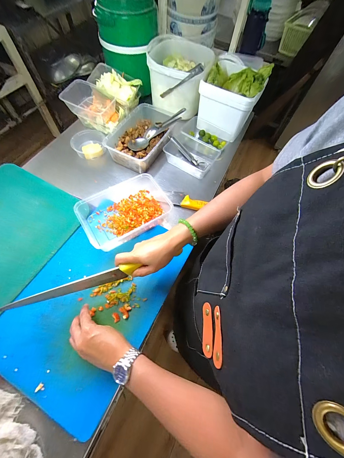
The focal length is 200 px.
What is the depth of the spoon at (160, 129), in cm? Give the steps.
Edge pixels: (128, 148), (186, 109)
Real size across the view: about 23.7 cm
Apparent size = sqrt((186 - 128)^2 + (148 - 109)^2) = 70 px
Depth = focal length * real size / apparent size = 200 * 23.7 / 70 = 67.7 cm
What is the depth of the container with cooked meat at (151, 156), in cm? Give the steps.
Edge pixels: (159, 109), (119, 164)
Real size across the view: about 24.1 cm
Apparent size = sqrt((159 - 119)^2 + (164 - 109)^2) = 68 px
Depth = focal length * real size / apparent size = 200 * 24.1 / 68 = 70.9 cm
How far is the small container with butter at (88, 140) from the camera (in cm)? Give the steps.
Edge pixels: (70, 143), (102, 143)
Real size across the view: about 11.4 cm
Apparent size = 102 - 70 = 32 px
Depth = focal length * real size / apparent size = 200 * 11.4 / 32 = 71.2 cm
